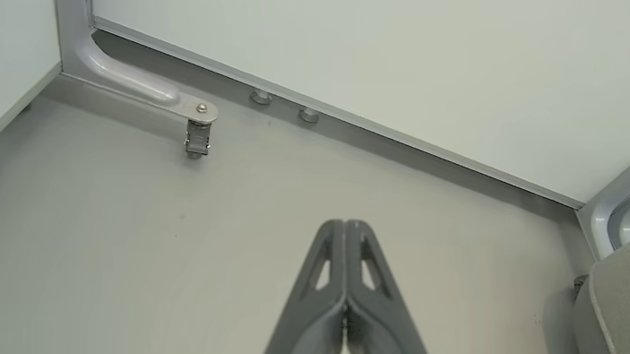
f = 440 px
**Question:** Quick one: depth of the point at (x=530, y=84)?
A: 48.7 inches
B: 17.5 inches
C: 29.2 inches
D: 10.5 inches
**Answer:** C

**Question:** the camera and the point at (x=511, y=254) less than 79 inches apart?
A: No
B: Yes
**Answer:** B

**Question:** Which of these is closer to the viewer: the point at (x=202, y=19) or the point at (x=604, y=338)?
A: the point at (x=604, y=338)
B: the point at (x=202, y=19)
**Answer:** A

